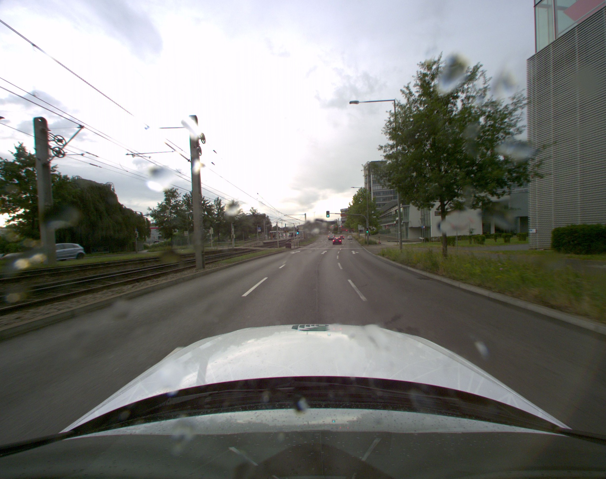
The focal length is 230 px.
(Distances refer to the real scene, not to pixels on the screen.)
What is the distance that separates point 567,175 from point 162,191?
50.4 m

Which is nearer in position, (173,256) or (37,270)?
(37,270)

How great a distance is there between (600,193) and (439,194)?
11.1 meters

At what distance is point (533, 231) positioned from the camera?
15.6 metres

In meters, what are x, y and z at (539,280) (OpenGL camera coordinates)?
(5.58, -1.01, -5.45)

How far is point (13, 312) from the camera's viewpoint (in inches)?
202

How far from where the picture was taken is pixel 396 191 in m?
12.6

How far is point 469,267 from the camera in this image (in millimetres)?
7801

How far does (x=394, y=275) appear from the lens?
9424 millimetres

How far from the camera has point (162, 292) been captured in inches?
264

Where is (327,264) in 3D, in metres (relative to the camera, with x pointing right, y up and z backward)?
(1.19, -1.56, -13.44)

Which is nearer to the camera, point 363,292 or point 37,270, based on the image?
point 363,292

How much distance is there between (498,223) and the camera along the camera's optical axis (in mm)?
54735

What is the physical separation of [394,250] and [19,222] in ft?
111

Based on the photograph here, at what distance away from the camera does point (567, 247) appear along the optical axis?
11.1 m

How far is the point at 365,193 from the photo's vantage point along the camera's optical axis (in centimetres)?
4760

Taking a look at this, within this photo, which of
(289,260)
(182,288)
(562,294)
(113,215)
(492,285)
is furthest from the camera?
(113,215)

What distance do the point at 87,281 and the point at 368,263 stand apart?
13.1 m

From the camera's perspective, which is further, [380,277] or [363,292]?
[380,277]

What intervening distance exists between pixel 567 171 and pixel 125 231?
1745 inches

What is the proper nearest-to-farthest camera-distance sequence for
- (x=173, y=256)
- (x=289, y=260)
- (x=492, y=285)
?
(x=492, y=285) → (x=289, y=260) → (x=173, y=256)

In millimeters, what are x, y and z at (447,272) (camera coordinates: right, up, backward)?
(4956, -1195, -8010)

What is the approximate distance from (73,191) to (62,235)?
6.15 metres
